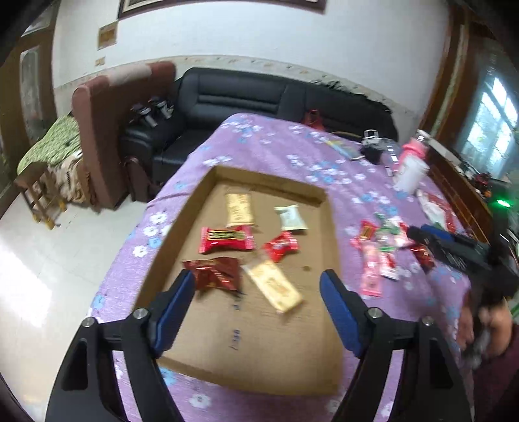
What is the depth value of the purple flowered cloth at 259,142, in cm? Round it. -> Around 49 cm.
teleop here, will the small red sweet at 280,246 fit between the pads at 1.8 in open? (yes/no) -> Yes.
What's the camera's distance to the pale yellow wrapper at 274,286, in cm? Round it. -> Around 22 cm.
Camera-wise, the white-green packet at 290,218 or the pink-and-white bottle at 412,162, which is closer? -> The white-green packet.
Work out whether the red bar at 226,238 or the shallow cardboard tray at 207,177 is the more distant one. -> The shallow cardboard tray.
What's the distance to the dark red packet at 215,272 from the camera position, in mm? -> Around 195 mm.
